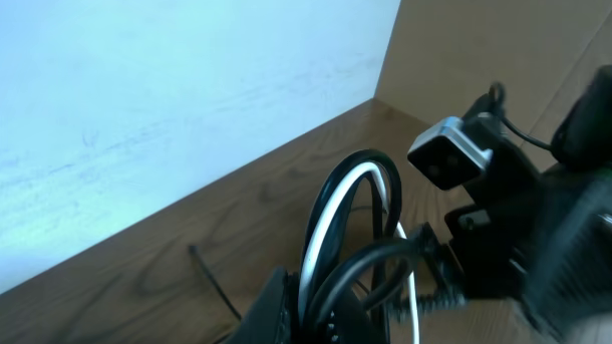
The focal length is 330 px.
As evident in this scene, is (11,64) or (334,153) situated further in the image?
(334,153)

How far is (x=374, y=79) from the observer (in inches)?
36.56

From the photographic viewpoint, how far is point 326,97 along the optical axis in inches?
30.20

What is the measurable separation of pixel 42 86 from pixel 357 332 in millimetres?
384

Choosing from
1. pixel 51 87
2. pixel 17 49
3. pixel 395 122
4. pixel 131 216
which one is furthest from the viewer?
pixel 395 122

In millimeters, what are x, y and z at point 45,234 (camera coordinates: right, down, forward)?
(-316, 75, 392)

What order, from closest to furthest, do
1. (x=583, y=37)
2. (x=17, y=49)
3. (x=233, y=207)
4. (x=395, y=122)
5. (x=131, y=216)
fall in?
(x=17, y=49), (x=131, y=216), (x=233, y=207), (x=583, y=37), (x=395, y=122)

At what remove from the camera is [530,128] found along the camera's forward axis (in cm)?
74.8

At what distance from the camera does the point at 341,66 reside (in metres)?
0.748

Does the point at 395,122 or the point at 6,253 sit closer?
the point at 6,253

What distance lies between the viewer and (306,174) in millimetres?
657

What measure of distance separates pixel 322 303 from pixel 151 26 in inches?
15.56

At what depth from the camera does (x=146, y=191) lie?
0.482 metres

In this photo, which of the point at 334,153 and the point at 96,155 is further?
the point at 334,153

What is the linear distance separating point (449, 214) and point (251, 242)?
12.73 inches

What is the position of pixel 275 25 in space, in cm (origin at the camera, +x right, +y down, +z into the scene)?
(-4.9, -23.4, 51.8)

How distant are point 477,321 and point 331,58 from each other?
547 mm

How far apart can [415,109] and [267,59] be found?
1.712 ft

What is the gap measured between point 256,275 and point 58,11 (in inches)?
14.60

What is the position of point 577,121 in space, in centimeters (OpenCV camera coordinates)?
(18.9, -3.5, 22.4)

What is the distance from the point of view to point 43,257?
1.329 ft

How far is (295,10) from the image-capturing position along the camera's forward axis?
1.760ft

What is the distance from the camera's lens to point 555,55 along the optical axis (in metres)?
0.667
